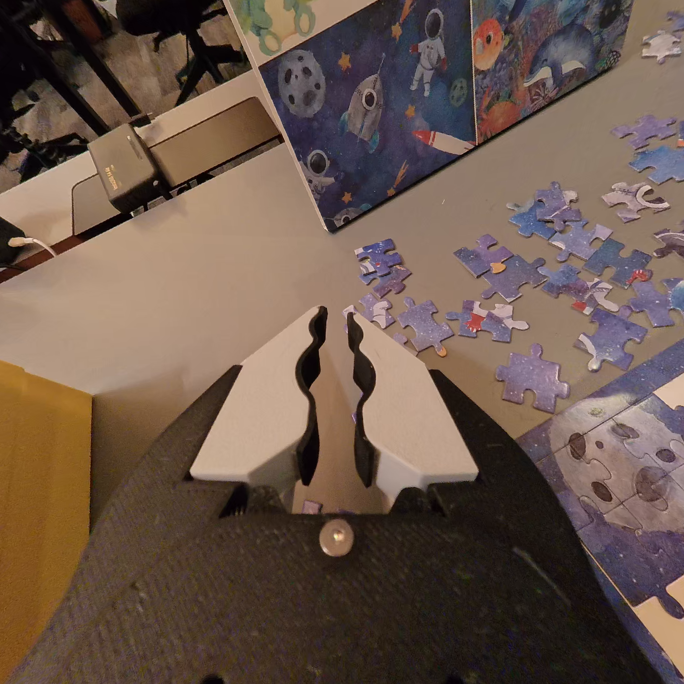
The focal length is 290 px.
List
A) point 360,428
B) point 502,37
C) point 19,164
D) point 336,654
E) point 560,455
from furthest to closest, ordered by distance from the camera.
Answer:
point 19,164
point 502,37
point 560,455
point 360,428
point 336,654

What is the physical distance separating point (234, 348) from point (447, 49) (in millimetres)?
262

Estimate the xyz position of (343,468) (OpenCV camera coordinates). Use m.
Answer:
(0.001, 0.076, 0.173)

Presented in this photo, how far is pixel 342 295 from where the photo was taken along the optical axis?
221mm

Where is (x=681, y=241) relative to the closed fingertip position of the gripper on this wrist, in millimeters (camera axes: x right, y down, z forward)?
(219, -51, 32)

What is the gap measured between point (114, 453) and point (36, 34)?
4465mm

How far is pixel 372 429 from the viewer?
2.94 inches

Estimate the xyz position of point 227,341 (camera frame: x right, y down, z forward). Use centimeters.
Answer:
(-9.0, 0.0, 22.5)

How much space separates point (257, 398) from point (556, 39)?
348 millimetres

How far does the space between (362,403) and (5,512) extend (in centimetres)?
19.7

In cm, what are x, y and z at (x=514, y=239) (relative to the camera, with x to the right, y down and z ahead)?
(12.7, -7.6, 21.1)

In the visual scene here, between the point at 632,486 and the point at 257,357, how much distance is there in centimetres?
19.2

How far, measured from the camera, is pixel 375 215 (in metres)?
0.246

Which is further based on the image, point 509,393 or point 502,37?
point 502,37

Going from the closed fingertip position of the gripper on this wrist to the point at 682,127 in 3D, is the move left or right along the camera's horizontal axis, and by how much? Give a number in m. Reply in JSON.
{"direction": "right", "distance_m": 0.259}

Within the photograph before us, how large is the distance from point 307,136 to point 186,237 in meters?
0.158

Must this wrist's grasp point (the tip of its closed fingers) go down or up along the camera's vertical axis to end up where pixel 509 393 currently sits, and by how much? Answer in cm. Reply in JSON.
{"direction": "down", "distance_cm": 4.5}

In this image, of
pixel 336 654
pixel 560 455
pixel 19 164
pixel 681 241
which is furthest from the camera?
pixel 19 164

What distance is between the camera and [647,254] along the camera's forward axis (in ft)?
0.611

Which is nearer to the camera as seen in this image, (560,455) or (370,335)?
(370,335)

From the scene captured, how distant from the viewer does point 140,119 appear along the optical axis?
0.370 meters

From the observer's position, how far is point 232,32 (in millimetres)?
2084

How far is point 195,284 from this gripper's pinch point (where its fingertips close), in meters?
0.169

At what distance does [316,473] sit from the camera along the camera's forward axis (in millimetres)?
174

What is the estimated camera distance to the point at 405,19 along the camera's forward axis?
0.183 metres

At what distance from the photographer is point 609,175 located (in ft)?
0.708

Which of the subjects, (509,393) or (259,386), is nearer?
(259,386)
